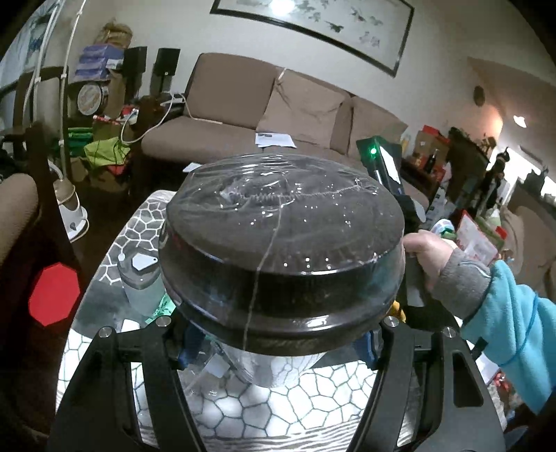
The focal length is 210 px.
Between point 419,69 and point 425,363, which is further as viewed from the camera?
point 419,69

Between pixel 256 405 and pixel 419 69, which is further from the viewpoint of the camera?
pixel 419 69

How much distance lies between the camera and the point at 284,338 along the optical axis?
0.050 m

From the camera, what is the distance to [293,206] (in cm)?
6.9

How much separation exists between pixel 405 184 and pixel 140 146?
5.599ft

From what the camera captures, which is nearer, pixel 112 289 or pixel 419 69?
pixel 112 289

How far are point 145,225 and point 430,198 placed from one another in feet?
5.735

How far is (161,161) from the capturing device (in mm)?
898

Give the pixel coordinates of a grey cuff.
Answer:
(464, 283)

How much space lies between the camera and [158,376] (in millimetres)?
49

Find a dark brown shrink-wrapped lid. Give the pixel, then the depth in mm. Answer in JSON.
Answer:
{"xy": [281, 250], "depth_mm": 53}

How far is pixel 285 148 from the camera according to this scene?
105.8cm

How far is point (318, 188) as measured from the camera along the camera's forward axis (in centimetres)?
7.9

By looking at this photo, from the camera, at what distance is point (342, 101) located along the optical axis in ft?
4.445

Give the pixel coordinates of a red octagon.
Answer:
(54, 294)

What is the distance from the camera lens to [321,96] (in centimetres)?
128.8

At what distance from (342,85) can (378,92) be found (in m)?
0.381

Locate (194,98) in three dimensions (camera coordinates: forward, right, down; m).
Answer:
(1.201, -0.561, -0.849)

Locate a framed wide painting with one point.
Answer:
(312,25)

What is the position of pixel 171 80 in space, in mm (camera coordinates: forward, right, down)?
(1238, -810, -1109)

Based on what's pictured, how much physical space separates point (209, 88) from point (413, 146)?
2010 mm
